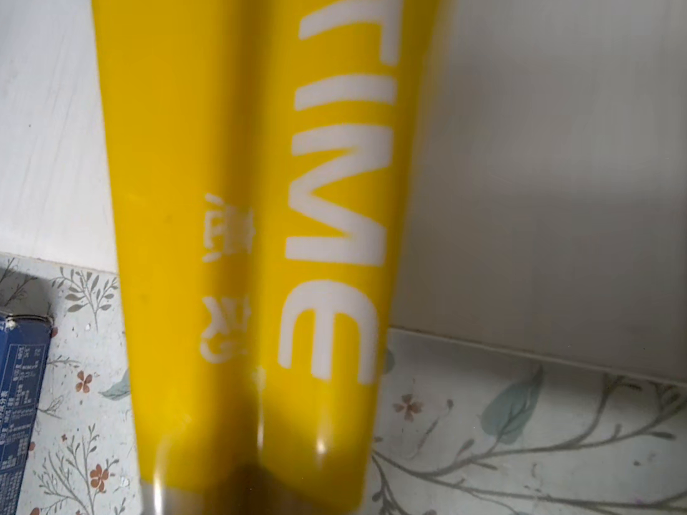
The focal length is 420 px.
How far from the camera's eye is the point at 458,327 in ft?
0.427

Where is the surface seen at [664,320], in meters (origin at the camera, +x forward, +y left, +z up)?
(0.123, -0.076, -0.015)

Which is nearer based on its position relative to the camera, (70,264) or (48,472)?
(70,264)

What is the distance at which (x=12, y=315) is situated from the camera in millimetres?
200

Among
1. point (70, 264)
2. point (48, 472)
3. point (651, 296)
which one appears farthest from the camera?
point (48, 472)

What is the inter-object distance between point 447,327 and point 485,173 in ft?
0.146

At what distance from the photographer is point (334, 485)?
0.056m

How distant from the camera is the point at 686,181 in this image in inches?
5.05

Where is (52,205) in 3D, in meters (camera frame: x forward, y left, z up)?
(0.166, 0.131, 0.022)

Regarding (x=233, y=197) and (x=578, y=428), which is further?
(x=578, y=428)

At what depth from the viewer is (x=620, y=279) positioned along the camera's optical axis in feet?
0.415

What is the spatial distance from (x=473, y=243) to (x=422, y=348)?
72 mm

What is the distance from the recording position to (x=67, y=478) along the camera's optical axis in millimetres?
206

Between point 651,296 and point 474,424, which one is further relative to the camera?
point 474,424

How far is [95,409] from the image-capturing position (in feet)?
0.693

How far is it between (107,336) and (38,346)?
0.142 ft

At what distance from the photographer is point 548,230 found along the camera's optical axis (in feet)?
0.430

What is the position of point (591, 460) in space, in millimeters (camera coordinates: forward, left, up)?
(178, -87, -70)

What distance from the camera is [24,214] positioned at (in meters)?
0.167

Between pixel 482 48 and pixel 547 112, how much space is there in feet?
0.090

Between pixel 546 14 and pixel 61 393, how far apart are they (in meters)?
0.275

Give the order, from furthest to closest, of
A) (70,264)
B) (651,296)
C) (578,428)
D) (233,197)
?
1. (578,428)
2. (70,264)
3. (651,296)
4. (233,197)

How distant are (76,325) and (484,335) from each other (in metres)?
0.219
